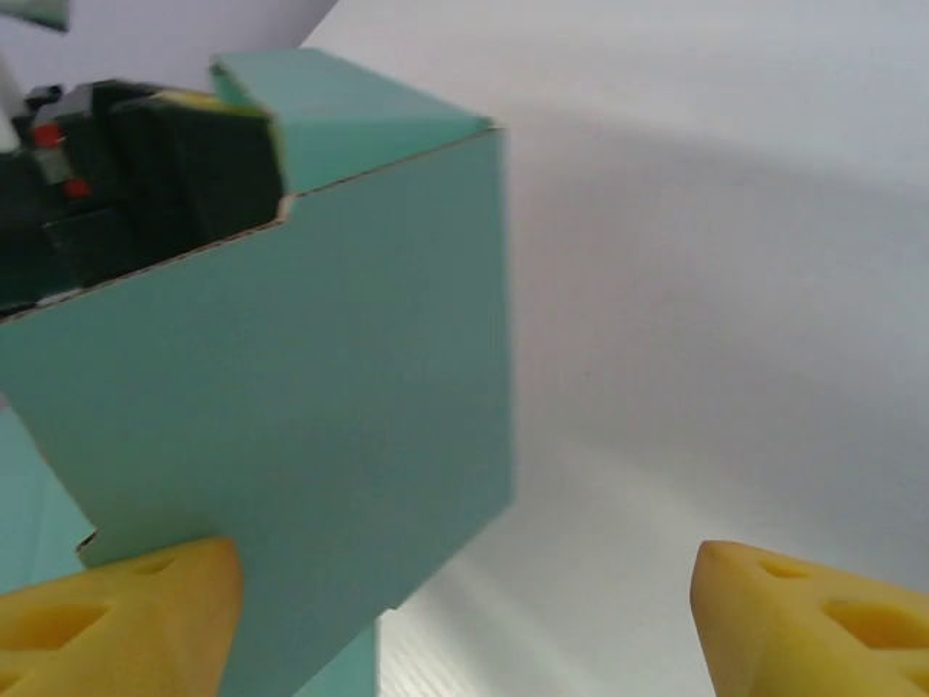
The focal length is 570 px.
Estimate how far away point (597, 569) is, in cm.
23.9
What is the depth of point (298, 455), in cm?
9.9
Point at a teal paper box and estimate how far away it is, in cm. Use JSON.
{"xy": [292, 388], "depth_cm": 9.4}
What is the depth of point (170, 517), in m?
0.085
